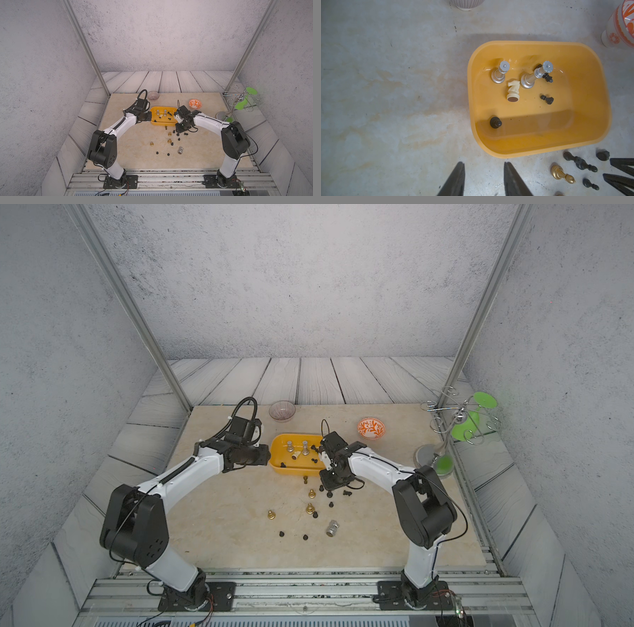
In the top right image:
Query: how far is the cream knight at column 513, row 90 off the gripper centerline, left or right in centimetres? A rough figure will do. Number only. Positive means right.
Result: 6
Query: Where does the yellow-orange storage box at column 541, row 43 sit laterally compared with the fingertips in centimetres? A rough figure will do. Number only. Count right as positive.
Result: 10
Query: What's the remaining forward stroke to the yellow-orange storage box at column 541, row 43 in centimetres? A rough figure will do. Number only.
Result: 14
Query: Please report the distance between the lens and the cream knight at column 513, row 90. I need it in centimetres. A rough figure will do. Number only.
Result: 21
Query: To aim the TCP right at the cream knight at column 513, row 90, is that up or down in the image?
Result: up
